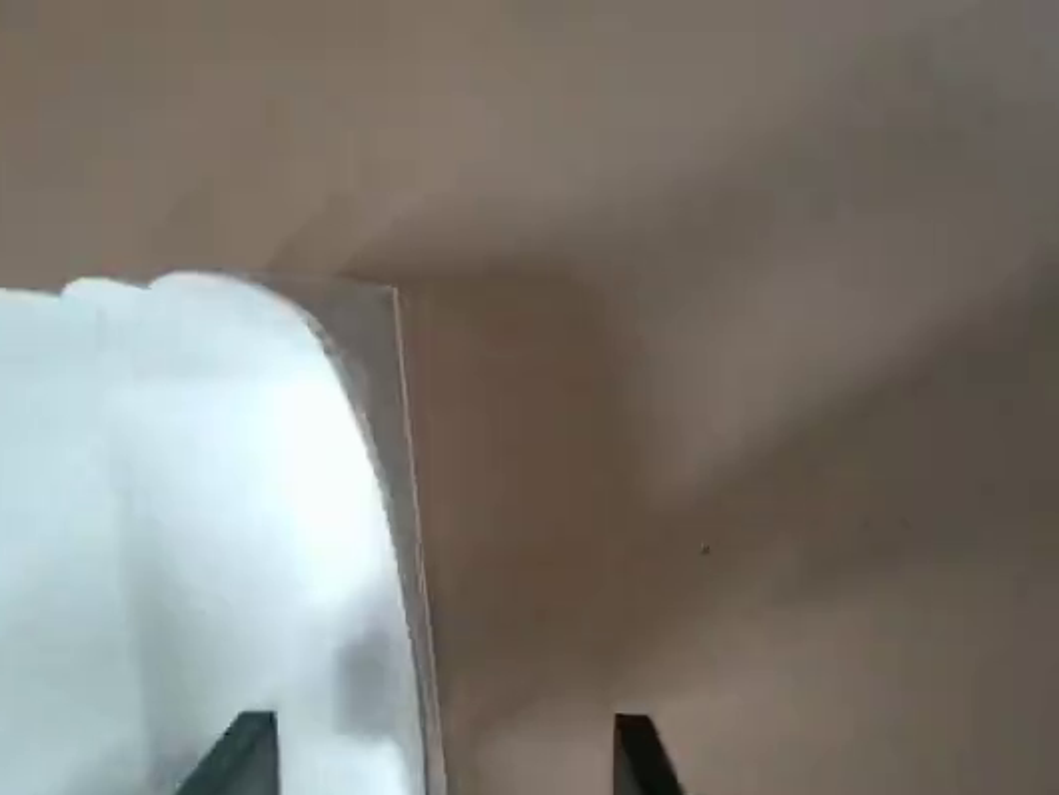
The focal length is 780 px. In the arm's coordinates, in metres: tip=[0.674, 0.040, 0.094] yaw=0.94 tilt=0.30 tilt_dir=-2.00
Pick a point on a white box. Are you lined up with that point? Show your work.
White box: pixel (148, 542)
Going straight down, the gripper lands at: (555, 597)
Error right in the picture: about -0.063 m
Error up in the picture: about 0.039 m
Picture right, in the arm's axes = (cos(yaw), sin(yaw)) = (cos(0.94), sin(0.94)) = (0.590, 0.808)
Picture up, in the arm's axes = (-sin(yaw), cos(yaw)) = (-0.808, 0.590)
Move = error right * picture right + error up * picture up = -0.063 * (0.590, 0.808) + 0.039 * (-0.808, 0.590) = (-0.069, -0.028) m
Goal = tip + move = (0.674, 0.040) + (-0.069, -0.028) = (0.605, 0.012) m
Length of the move = sqrt((-0.069)^2 + (-0.028)^2) = 0.074 m
Lined up (within 0.02 m)? 0.074 >= 0.02, so no
